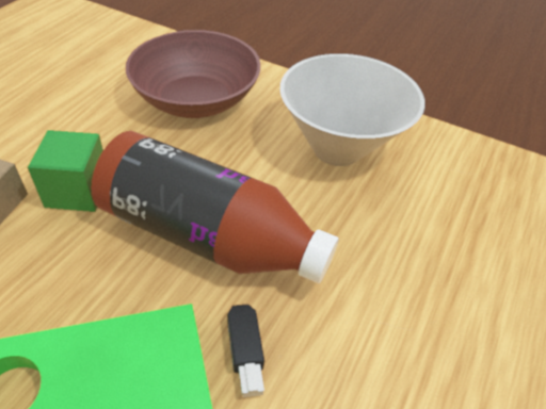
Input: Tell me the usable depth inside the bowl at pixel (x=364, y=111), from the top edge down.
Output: 5.4 centimetres
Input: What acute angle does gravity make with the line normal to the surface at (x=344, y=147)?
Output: 60°
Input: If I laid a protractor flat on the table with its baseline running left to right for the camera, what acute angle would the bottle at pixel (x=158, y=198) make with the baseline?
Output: 25°
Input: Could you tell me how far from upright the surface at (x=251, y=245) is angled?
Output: 27°
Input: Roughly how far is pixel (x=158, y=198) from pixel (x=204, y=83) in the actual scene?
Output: 19.8 centimetres
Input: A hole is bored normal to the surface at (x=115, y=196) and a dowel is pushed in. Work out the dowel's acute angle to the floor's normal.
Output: 70°
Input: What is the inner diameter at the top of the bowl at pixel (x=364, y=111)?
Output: 10.0 centimetres
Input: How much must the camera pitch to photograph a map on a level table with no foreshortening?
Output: 43°
